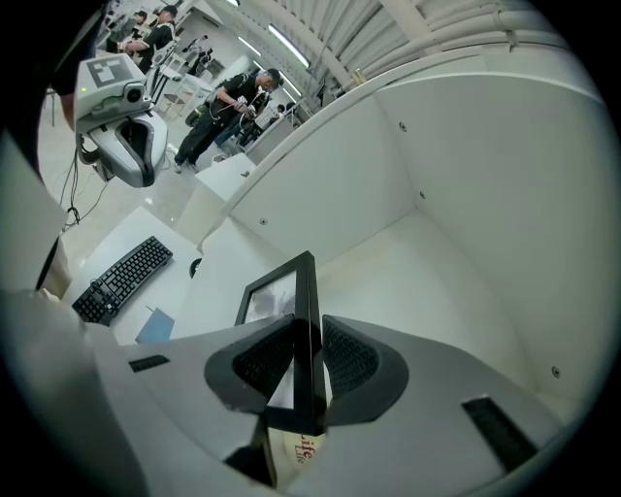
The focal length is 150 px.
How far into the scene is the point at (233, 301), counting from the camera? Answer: 6.9 inches.
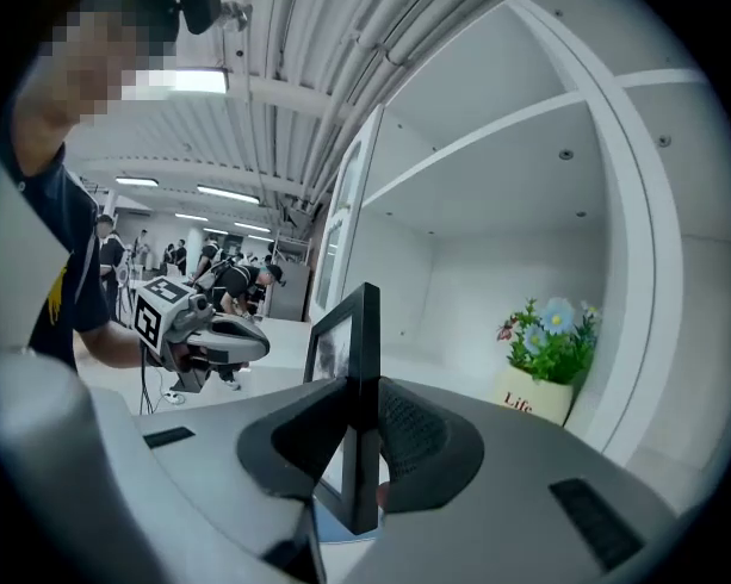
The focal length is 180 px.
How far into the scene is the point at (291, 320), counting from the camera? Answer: 102.9 inches.
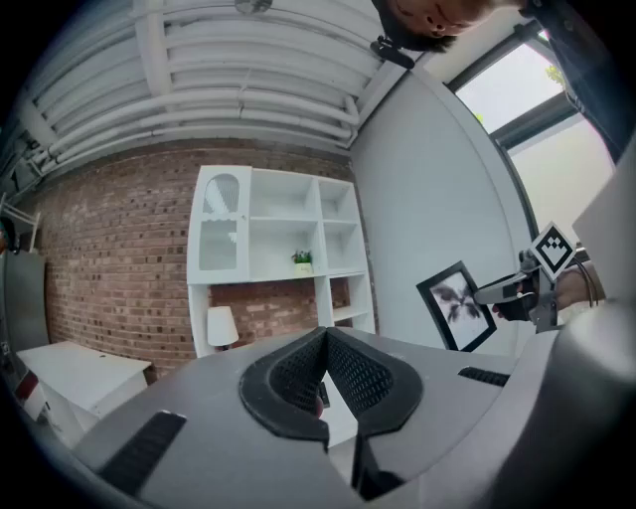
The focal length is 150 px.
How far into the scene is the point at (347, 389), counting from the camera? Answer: 2.9 inches.
